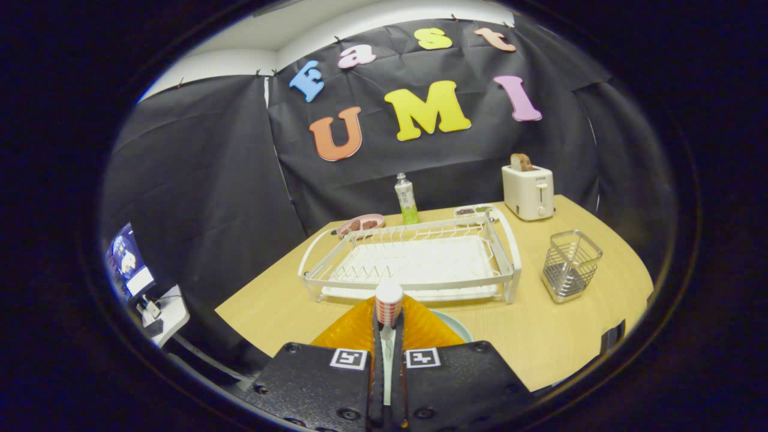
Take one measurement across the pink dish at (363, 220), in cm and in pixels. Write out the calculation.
Physical size ≈ 21.1 cm
Edges: (337, 230), (383, 218)
Size in the image = sqrt((383 - 337)^2 + (230 - 218)^2) = 48 px
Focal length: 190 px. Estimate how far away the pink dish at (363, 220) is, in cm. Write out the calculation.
Depth = focal length * physical size / size in the image = 190 * 21.1 / 48 = 83.5 cm
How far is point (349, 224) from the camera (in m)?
0.84
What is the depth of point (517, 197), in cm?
53.3
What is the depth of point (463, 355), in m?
0.06
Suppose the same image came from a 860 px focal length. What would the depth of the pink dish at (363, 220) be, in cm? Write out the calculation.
Depth = focal length * physical size / size in the image = 860 * 21.1 / 48 = 378.0 cm
